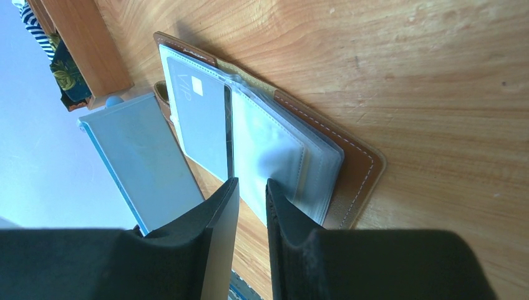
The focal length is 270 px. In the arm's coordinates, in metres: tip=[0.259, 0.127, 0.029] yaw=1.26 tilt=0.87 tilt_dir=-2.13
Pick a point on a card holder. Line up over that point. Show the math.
Card holder: pixel (364, 160)
Spot straight below the gripper: (262, 176)
Gap right in the image ≈ 0.050 m
Gap up in the image ≈ 0.042 m
Image right, in the arm's axes = (cos(yaw), sin(yaw)) = (cos(1.26), sin(1.26)) = (0.306, 0.952)
Image up, in the arm's axes = (-sin(yaw), cos(yaw)) = (-0.952, 0.306)
Move = gap right · image right + gap up · image up = 0.050 · (0.306, 0.952) + 0.042 · (-0.952, 0.306) = (-0.025, 0.060) m
Goal = tip + move = (0.259, 0.127) + (-0.025, 0.060) = (0.234, 0.187) m
Distance to move = √((-0.025)² + 0.060²) = 0.065 m
Lined up before the move (within 0.02 m)? 0.065 ≥ 0.02, so no
